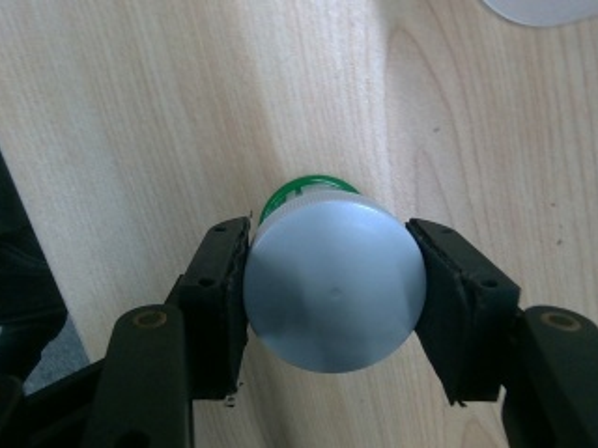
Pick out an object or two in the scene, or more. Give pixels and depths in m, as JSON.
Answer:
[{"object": "white-capped bottle", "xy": [331, 288], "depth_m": 0.079}]

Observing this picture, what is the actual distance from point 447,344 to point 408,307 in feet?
0.033

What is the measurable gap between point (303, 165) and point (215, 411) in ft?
0.326

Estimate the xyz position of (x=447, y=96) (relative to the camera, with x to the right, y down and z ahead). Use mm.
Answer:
(48, -42, 133)

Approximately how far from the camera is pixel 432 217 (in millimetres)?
142

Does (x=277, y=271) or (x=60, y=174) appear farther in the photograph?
(x=60, y=174)

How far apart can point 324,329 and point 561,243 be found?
111 mm

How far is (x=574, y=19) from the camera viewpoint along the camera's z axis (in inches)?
5.07

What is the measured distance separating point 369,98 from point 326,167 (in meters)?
0.026

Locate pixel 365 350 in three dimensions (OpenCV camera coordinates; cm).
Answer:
(1.3, 2.5, 8.2)

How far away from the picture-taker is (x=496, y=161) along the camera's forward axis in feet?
0.454

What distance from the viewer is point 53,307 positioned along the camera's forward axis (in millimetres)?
291

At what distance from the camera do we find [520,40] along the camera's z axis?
13.0cm

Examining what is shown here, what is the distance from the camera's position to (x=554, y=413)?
0.053 meters

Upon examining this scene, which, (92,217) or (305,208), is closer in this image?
(305,208)

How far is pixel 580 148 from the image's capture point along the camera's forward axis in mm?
138

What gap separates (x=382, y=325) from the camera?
8.1cm

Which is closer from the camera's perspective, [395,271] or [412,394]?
[395,271]
